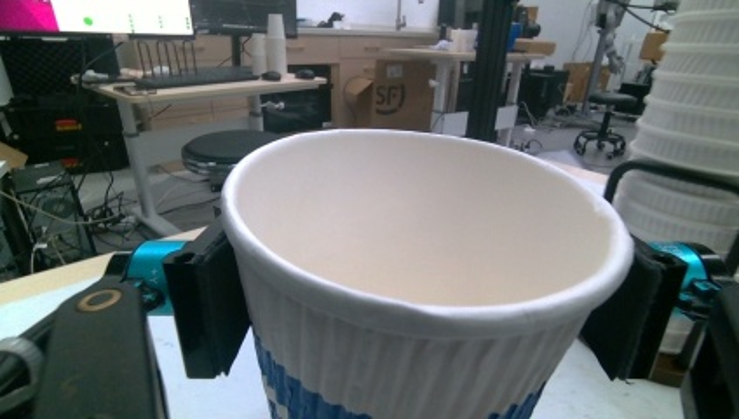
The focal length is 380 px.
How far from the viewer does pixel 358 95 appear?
104.09 inches

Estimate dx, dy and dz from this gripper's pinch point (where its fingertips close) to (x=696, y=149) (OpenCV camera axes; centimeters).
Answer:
(16.1, -3.9, 8.3)

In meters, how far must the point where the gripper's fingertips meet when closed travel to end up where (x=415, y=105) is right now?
2.71

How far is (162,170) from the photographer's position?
2.30m

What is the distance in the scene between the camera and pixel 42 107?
2162 mm

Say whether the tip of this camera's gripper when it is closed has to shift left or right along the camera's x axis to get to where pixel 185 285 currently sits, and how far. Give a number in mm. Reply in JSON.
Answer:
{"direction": "left", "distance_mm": 44}

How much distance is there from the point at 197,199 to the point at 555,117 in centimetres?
339.6

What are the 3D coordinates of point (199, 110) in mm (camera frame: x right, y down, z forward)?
(-889, -514, 1969)

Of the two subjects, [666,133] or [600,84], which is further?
[600,84]

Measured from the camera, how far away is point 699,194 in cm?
20.0

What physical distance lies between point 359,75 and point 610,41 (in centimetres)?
262.4

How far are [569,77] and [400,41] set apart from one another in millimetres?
2201

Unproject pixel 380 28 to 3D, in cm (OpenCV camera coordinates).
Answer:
(8.8, -144.4, 302.1)

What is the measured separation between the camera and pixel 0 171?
1.29 meters

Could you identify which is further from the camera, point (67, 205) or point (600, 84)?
point (600, 84)

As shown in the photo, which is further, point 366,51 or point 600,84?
point 600,84

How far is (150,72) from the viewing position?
4.850 ft

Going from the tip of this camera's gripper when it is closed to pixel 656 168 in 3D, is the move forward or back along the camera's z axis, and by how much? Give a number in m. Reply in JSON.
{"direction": "forward", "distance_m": 0.095}

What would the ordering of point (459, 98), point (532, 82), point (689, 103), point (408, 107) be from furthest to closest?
point (532, 82), point (408, 107), point (459, 98), point (689, 103)

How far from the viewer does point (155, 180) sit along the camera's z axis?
2.22 metres

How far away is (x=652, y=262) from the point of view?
68 mm

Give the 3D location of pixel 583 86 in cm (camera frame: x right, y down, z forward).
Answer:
(230.4, -132.7, 406.2)

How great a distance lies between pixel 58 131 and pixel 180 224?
1.17 m

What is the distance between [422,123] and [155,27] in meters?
1.80

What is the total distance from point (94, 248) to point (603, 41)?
4.33 meters

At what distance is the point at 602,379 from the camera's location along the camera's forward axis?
0.765ft

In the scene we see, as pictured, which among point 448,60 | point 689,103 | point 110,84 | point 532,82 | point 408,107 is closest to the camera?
point 689,103
